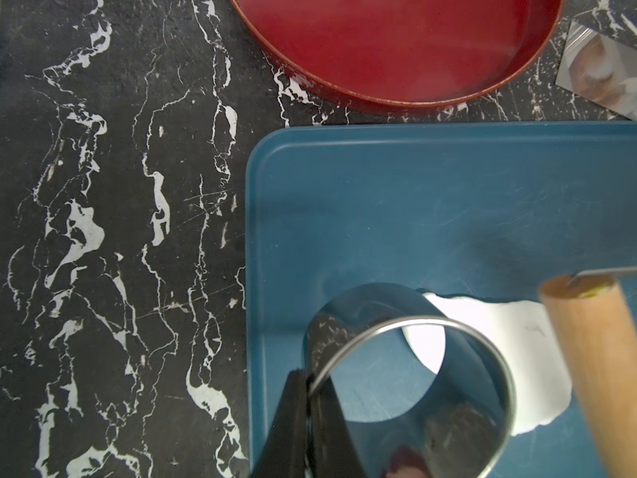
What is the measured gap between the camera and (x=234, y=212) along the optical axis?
196mm

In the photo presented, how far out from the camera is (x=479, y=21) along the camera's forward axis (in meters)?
0.244

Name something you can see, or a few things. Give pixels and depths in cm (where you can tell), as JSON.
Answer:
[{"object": "rolling pin", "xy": [607, 372]}, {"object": "shiny metal ring cutter", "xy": [470, 372]}, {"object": "dough", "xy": [508, 344], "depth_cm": 19.5}]

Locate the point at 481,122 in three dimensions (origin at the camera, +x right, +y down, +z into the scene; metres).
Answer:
(0.139, -0.094, 0.230)

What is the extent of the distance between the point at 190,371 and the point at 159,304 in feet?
0.153

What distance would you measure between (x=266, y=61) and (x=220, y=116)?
0.060 meters

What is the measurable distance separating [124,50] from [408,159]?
0.243 metres

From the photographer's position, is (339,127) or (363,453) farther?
(339,127)

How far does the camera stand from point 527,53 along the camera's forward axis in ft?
0.744

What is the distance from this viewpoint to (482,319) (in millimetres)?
197

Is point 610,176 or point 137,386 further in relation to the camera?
point 610,176

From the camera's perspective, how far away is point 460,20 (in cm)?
24.3

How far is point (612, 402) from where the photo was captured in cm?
15.0

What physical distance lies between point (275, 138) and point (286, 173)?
27 mm

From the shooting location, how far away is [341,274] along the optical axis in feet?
0.639

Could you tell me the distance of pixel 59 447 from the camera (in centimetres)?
16.2

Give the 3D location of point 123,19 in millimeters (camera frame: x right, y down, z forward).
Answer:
(-161, -170, 211)

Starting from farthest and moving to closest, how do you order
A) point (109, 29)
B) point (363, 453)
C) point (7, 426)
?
point (109, 29) > point (7, 426) > point (363, 453)
